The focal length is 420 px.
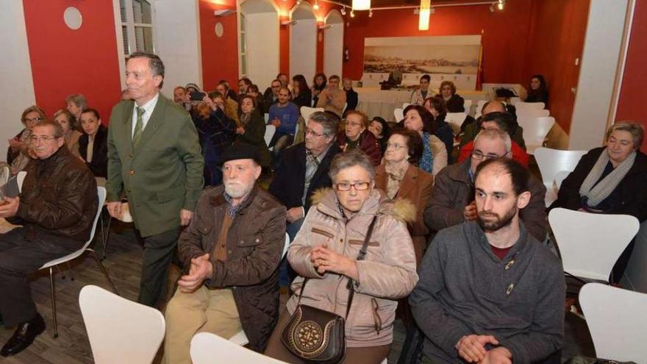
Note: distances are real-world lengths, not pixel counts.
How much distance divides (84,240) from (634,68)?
17.2 ft

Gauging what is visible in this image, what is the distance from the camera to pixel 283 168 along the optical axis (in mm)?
3305

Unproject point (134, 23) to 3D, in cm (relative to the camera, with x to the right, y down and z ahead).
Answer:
(-340, -285, 761)

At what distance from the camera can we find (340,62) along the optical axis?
15.9 meters

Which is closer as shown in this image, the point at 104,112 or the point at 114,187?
the point at 114,187

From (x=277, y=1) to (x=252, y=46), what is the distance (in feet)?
4.49

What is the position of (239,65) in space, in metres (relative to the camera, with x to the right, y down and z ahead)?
(-1.98, -2.74, 9.94)

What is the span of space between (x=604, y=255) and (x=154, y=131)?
3047 mm

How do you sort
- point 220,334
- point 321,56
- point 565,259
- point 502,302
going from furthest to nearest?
point 321,56
point 565,259
point 220,334
point 502,302

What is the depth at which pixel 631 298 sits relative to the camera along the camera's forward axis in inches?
67.8

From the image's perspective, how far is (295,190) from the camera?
3254mm

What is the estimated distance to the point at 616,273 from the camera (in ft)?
10.5

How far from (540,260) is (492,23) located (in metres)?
14.4

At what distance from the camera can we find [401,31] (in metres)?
15.2

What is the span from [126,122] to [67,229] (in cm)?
90

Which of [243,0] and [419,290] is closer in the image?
[419,290]

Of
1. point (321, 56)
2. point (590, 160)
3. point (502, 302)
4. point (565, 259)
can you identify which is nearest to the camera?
point (502, 302)

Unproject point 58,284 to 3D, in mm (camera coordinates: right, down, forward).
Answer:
(-2250, 867, 3578)

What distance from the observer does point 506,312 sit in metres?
1.82

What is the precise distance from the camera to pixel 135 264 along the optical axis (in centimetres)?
397

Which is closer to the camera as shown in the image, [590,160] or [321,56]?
[590,160]

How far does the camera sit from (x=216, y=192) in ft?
8.07

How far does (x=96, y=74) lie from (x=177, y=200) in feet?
15.5
